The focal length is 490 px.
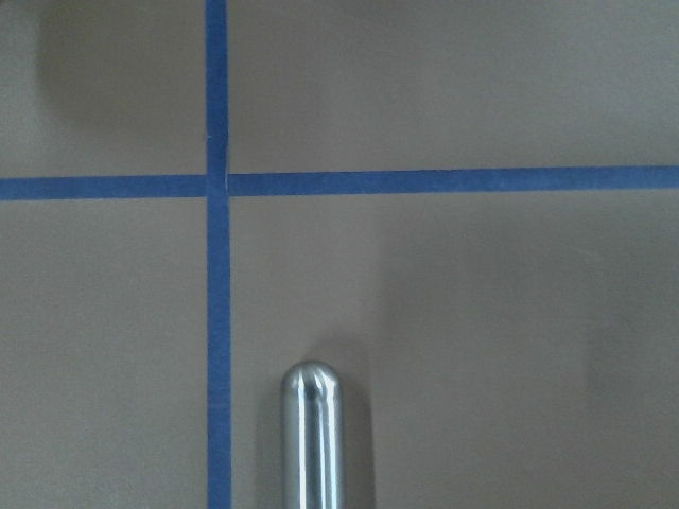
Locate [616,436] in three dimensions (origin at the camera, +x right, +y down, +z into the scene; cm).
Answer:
(11.1, 7.2, 19.8)

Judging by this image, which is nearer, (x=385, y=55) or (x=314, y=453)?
(x=314, y=453)

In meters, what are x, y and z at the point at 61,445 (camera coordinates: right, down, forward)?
(-0.116, 0.078, 0.204)

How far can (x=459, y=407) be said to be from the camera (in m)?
0.20

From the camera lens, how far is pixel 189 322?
0.21 m

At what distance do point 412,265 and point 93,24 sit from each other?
17.4 cm

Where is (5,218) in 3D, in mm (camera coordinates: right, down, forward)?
(-144, -17, 212)

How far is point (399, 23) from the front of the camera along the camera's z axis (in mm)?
212

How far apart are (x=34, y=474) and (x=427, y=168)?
0.21 m

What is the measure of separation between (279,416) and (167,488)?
5.5 cm

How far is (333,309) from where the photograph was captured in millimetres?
205

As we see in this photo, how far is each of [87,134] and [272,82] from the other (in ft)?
0.27

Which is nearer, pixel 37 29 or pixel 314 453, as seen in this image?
pixel 314 453

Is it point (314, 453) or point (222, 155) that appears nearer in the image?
point (314, 453)

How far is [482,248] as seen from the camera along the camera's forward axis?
0.20 meters

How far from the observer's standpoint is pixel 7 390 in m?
0.21

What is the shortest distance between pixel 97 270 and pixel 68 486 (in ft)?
0.29

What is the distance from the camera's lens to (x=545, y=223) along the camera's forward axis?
0.670 ft

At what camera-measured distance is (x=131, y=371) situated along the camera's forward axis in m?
0.21

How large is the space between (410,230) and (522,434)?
9.4 cm

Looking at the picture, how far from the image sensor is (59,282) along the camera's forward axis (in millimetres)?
209
